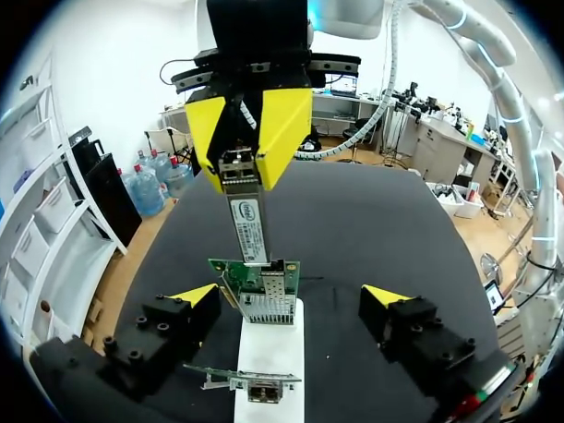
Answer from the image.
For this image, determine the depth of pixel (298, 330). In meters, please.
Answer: 0.215 m
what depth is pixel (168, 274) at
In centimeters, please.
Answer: 28.0 cm
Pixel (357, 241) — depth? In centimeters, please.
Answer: 32.9 cm
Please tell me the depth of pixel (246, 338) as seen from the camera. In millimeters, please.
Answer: 206 mm
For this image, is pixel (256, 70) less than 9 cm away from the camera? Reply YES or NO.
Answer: NO
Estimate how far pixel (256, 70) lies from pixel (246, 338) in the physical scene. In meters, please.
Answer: 0.281 m
